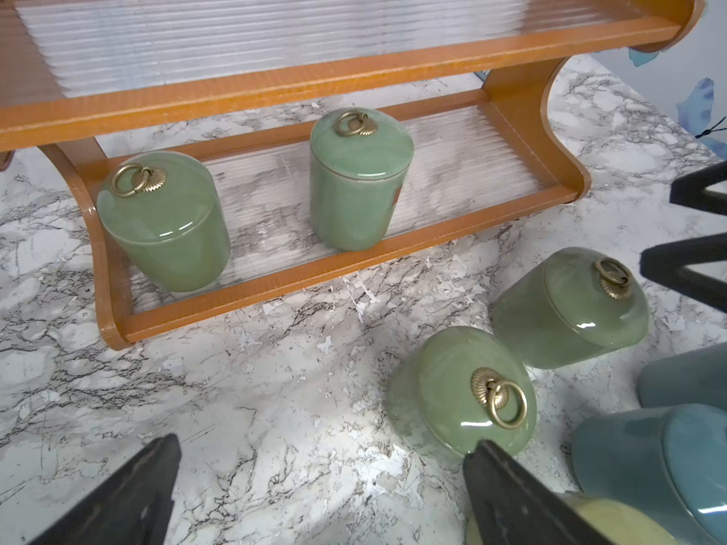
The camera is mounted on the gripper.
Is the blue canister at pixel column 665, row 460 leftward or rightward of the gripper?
right

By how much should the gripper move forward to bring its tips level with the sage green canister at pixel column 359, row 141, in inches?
7

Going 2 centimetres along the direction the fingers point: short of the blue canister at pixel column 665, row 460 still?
Yes.

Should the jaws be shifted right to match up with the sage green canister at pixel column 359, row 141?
Yes.

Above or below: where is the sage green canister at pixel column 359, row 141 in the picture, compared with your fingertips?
Above.

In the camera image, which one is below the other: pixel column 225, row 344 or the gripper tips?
The gripper tips.

